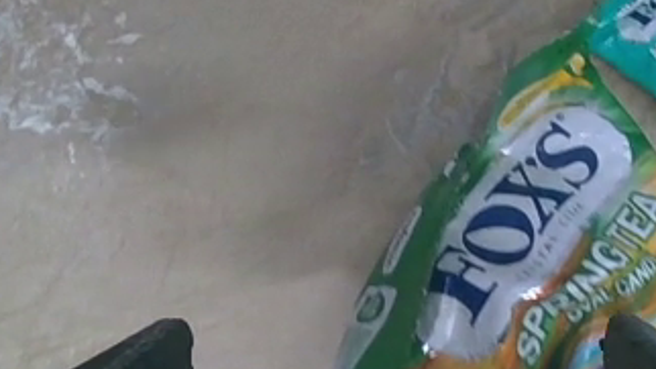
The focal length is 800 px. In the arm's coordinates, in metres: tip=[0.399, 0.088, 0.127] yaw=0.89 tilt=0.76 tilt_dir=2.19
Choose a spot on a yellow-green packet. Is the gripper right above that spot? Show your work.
Yellow-green packet: pixel (563, 278)
Spot straight below the gripper: (326, 246)
Offset right in the image ≈ 0.057 m
Offset up in the image ≈ -0.002 m
Image right, in the arm's axes = (cos(yaw), sin(yaw)) = (cos(0.89), sin(0.89)) = (0.629, 0.777)
Image up, in the arm's axes = (-sin(yaw), cos(yaw)) = (-0.777, 0.629)
Move = offset right × image right + offset up × image up = 0.057 × (0.629, 0.777) + (-0.002) × (-0.777, 0.629) = (0.037, 0.043) m
New position = tip + move = (0.399, 0.088) + (0.037, 0.043) = (0.436, 0.131) m
Length of the move = √(0.037² + 0.043²) = 0.057 m
Lined up (within 0.02 m)? 0.057 ≥ 0.02, so no
